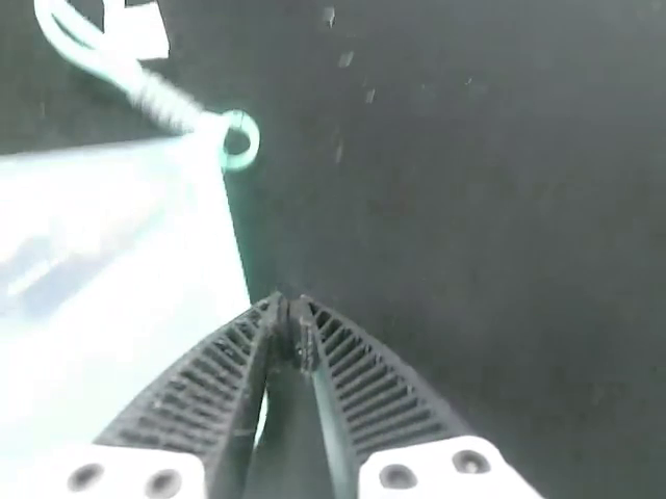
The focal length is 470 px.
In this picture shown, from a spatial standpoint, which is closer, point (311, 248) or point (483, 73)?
point (311, 248)

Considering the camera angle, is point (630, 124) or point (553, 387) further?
point (630, 124)

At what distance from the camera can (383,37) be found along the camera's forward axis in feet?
0.868

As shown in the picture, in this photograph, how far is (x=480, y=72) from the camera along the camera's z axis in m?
0.261

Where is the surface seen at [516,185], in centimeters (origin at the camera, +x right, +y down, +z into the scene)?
(9.2, -2.8, 22.9)

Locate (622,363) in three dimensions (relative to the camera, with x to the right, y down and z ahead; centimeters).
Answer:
(12.1, 4.9, 19.4)

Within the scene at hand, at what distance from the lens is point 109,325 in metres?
0.170

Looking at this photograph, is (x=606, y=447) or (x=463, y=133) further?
(x=463, y=133)

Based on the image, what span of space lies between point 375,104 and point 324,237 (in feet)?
0.272

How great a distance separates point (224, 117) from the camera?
225 mm

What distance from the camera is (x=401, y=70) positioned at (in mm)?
255

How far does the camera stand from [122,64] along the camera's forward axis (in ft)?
0.756

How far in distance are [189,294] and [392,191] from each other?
101 mm

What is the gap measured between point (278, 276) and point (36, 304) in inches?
3.54

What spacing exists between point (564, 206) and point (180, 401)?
0.201 m

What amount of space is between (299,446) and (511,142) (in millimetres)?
177

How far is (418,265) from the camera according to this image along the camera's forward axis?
0.203m

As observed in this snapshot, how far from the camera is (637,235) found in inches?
8.82

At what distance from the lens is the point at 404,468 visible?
0.256 feet

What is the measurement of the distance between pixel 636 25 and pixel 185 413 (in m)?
0.349

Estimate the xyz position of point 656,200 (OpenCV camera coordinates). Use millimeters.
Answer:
(163, -22, 235)
